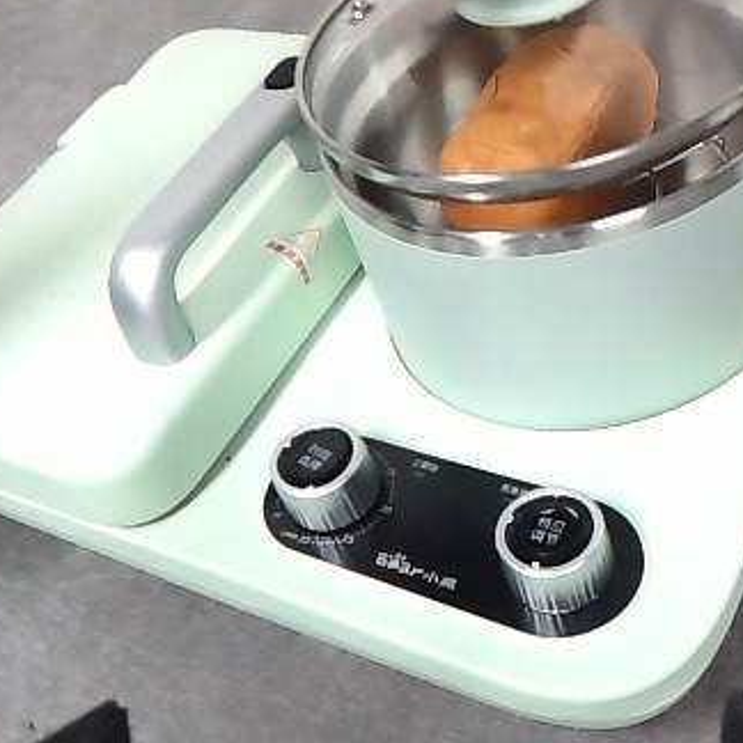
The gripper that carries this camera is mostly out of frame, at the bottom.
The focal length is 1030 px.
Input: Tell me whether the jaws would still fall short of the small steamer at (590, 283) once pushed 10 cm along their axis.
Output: Yes.
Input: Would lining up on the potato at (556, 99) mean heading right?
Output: Yes.
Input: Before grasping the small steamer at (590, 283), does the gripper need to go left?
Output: No.
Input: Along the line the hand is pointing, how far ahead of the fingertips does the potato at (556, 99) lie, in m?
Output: 0.235
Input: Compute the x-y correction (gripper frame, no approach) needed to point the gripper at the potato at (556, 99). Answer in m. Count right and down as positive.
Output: 0.040, -0.067
